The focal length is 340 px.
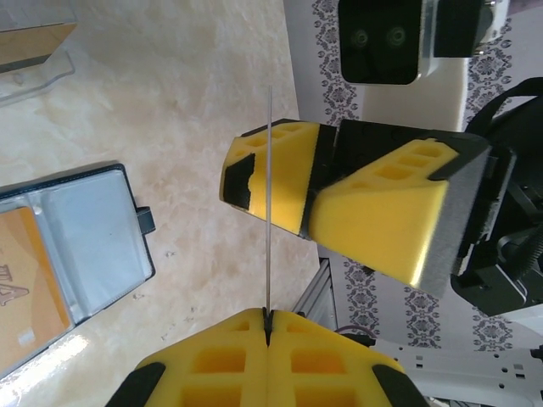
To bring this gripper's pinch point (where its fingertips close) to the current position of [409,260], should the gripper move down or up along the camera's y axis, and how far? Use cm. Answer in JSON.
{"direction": "up", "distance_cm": 1.8}

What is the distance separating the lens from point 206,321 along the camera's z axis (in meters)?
0.373

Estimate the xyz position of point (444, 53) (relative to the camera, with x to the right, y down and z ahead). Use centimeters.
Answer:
(7.4, -6.3, 13.7)

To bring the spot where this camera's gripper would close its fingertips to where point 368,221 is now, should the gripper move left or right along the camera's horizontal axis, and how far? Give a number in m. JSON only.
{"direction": "right", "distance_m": 0.029}

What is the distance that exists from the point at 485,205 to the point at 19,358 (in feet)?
0.855

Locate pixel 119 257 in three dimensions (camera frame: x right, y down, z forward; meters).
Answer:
(-0.115, 0.040, 0.260)

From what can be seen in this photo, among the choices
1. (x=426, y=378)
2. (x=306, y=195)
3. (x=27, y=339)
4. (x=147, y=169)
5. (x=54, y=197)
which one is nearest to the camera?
(x=306, y=195)

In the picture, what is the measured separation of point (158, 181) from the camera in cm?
31.9

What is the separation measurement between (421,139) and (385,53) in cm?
4.6

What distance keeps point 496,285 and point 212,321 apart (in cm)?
28.1

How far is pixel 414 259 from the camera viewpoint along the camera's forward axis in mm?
99

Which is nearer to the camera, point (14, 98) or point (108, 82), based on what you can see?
point (14, 98)

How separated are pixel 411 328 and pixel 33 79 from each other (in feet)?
2.651

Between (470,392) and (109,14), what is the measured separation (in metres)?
0.538

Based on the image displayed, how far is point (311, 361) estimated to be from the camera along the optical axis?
7.1 cm

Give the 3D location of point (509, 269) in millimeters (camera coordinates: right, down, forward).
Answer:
(159, 41, 215)

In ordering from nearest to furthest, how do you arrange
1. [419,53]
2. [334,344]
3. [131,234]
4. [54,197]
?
[334,344]
[419,53]
[54,197]
[131,234]

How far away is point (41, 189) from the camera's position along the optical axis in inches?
8.45

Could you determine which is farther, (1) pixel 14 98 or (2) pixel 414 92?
(1) pixel 14 98

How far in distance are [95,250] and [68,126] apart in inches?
3.63

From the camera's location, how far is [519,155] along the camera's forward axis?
0.595 feet

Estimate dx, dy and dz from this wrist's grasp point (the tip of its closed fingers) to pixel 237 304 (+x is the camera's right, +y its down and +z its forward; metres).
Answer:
(-0.037, 0.094, 0.341)

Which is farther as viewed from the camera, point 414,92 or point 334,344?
point 414,92

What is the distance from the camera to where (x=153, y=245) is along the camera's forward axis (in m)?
0.309

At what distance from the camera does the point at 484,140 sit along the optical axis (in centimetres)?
12.2

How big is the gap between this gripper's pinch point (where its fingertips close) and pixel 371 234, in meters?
0.040

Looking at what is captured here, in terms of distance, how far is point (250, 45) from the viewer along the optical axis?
505 mm
